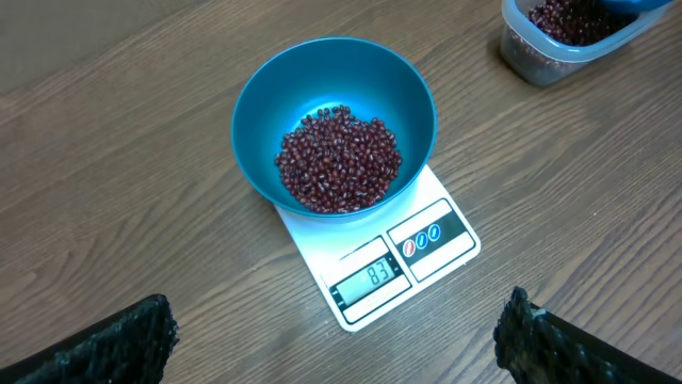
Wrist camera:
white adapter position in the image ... can't see any white adapter
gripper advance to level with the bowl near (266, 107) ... 24.9 cm
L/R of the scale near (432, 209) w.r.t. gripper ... right
